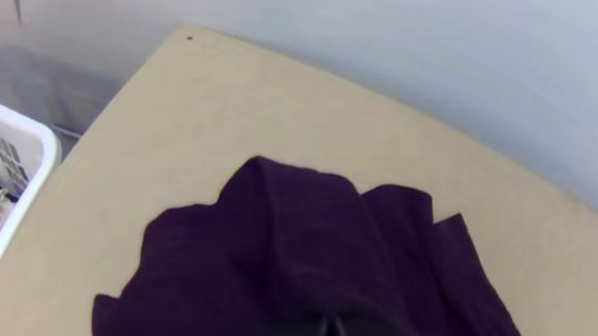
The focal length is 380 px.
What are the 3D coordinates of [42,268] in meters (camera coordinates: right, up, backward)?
(-0.226, -0.077, -0.263)

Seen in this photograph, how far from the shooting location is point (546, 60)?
360 millimetres

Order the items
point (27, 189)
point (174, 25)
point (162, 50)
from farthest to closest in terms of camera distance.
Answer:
point (174, 25) → point (162, 50) → point (27, 189)

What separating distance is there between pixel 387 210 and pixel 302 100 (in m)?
0.17

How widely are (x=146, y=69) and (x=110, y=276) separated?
0.810 ft

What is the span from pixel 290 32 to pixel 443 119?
0.752 ft

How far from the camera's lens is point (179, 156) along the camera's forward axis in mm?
352

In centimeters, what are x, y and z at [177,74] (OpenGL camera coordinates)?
(-14.1, 11.1, -41.4)

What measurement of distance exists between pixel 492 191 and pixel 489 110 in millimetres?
109

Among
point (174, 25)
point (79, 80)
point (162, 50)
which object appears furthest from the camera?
point (79, 80)

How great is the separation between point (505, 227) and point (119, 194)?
41.2 centimetres

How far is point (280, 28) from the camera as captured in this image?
0.45 metres

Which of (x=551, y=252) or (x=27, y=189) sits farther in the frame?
(x=551, y=252)

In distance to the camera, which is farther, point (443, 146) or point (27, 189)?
point (443, 146)

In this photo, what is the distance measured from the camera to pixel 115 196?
0.32 meters

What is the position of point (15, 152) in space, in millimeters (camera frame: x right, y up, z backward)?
(-357, 35, -377)

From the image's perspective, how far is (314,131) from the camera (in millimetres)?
403

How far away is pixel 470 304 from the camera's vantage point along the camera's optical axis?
0.945 ft

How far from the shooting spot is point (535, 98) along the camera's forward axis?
40.4cm

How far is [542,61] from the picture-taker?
0.36 m

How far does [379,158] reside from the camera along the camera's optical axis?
40.0 centimetres

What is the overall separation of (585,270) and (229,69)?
20.60 inches

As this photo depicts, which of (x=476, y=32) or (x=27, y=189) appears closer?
(x=27, y=189)
